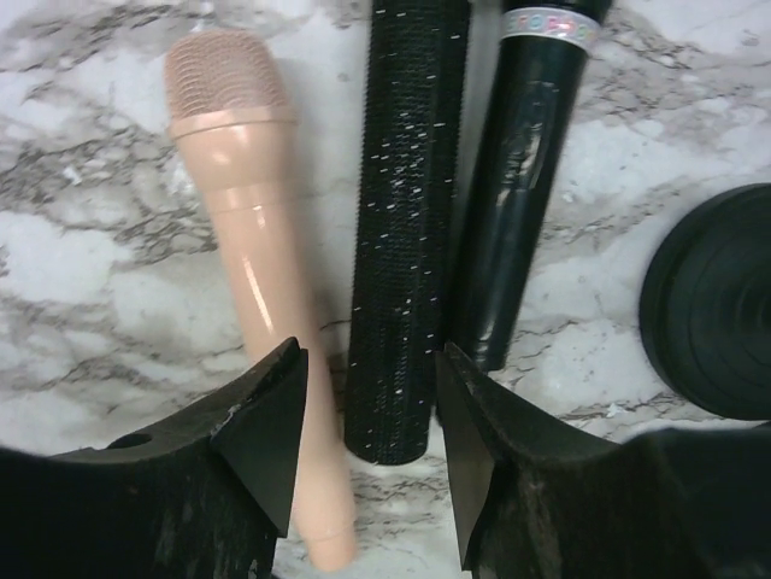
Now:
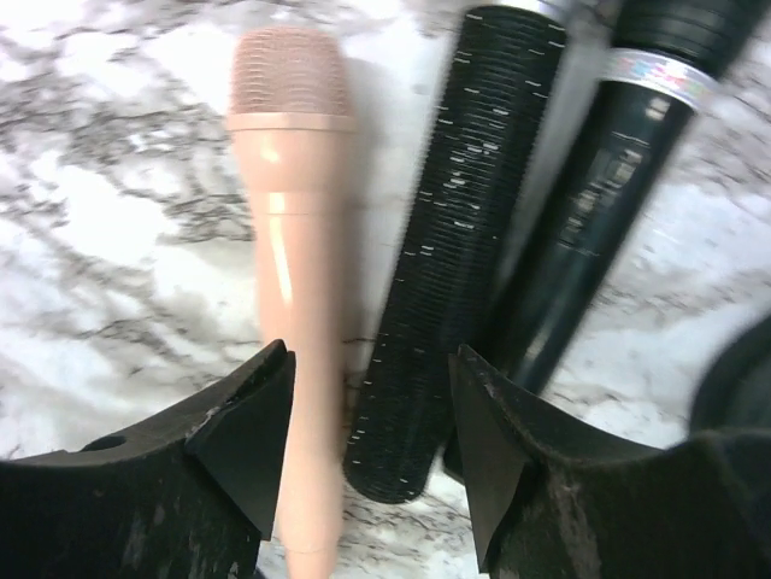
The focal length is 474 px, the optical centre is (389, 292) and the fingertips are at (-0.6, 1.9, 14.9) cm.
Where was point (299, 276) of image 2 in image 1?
[267, 269]
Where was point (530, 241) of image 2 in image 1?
[472, 199]
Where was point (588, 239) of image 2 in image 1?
[522, 186]
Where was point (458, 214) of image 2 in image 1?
[405, 181]
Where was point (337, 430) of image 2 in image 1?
[333, 413]
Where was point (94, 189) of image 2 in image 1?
[32, 231]
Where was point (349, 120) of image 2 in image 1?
[288, 109]
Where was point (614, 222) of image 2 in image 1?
[541, 165]
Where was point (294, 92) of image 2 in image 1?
[231, 89]
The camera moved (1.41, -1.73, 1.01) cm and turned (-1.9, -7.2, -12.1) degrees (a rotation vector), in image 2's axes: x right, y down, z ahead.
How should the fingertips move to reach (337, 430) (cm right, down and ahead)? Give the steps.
Same point in image 1: (333, 413)
Lens distortion: small
With the camera's turn undone = (333, 413) rotated by (1.9, 7.2, 12.1) degrees = (371, 387)
Disparity in y = 387 - 430 = -43 px
Pixels from centre = 387 - 292 = 95 px
Depth = (focal length * move down - pixels from centre * move ahead) / disparity = (474 * (-1.73) - 95 * 1.01) / (-43) = (-820.02 - 95.95) / (-43) = -915.97 / (-43) = 21.3 cm
Right of the camera = (x - centre x) * depth / focal length = (337 - 389) * 21.3 / 474 = -2.3 cm
Down from the camera = (y - centre y) * depth / focal length = (430 - 292) * 21.3 / 474 = 6.2 cm
Offset = (right, down, depth) - fingertips = (-2.3, 6.2, 21.3) - (-0.6, 1.9, 14.9) = (-1.7, 4.3, 6.4) cm
Would the fingertips close on that exact spot? no
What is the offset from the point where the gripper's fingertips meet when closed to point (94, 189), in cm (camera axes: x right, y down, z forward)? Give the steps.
Same point in image 1: (32, 231)
Lens distortion: small
With the camera's turn undone = (32, 231) rotated by (1.9, 7.2, 12.1) degrees = (135, 158)
Disparity in x = 135 - 94 = 41 px
Pixels from centre = 135 - 389 = -254 px
Depth = (focal length * move right - pixels from centre * move ahead) / disparity = (474 * 1.41 - (-254) * 1.01) / 41 = (668.34 - (-256.54)) / 41 = 924.88 / 41 = 22.6 cm
Right of the camera ≈ -14.3 cm
Down from the camera ≈ -5.0 cm
Offset = (right, down, depth) - fingertips = (-14.3, -5.0, 22.6) - (-0.6, 1.9, 14.9) = (-13.7, -6.9, 7.7) cm
Would the fingertips close on that exact spot? no
